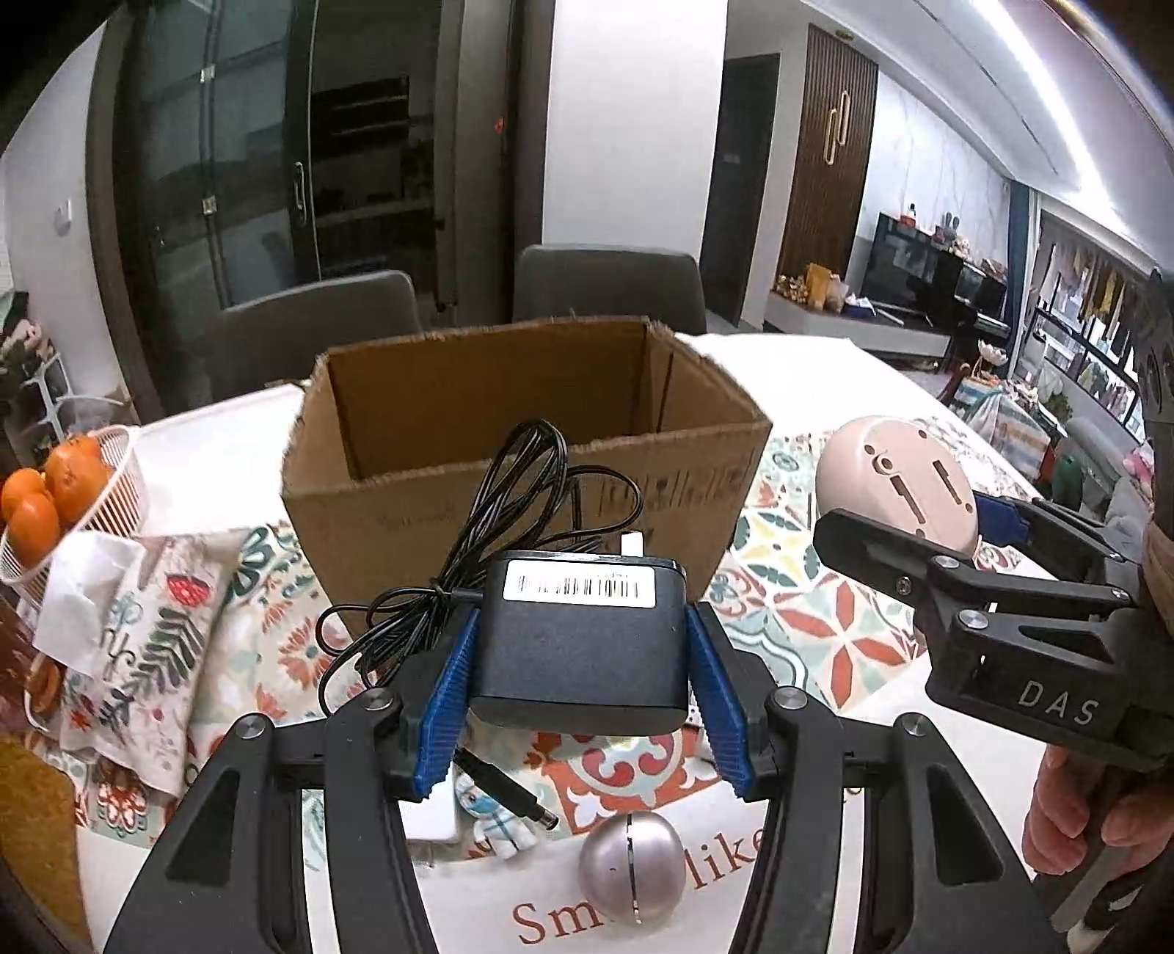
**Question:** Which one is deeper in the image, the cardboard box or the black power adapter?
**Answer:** That would be the cardboard box.

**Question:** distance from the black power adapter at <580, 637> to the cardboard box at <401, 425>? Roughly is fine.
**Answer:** They're about 248 millimetres apart.

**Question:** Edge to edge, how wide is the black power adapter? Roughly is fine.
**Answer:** About 49 millimetres, judging by the image.

